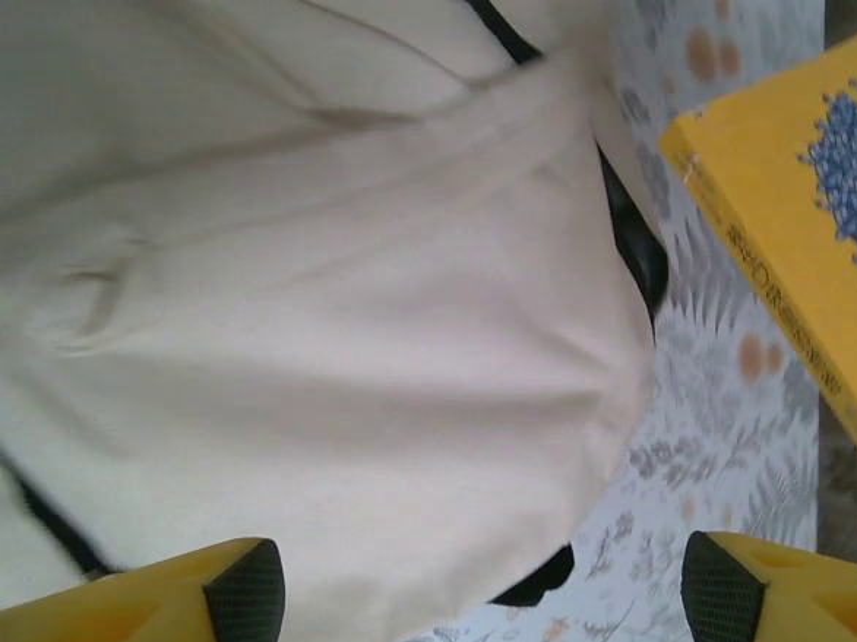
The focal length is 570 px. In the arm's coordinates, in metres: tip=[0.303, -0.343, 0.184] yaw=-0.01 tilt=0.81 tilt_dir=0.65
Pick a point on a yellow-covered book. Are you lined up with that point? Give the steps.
Yellow-covered book: pixel (808, 167)
Spot straight below the gripper: (255, 463)
Offset right in the image ≈ 0.127 m
Offset up in the image ≈ 0.089 m
Image right, in the arm's axes = (cos(yaw), sin(yaw)) = (cos(-0.01), sin(-0.01)) = (1.000, -0.010)
Image up, in the arm's axes = (-sin(yaw), cos(yaw)) = (0.010, 1.000)
Move = offset right * image right + offset up * image up = 0.127 * (1.000, -0.010) + 0.089 * (0.010, 1.000) = (0.128, 0.088) m
Target = tip + move = (0.303, -0.343) + (0.128, 0.088) = (0.431, -0.255) m
Distance to move = sqrt(0.128^2 + 0.088^2) = 0.155 m
Lined up (within 0.02 m)? 0.155 >= 0.02, so no
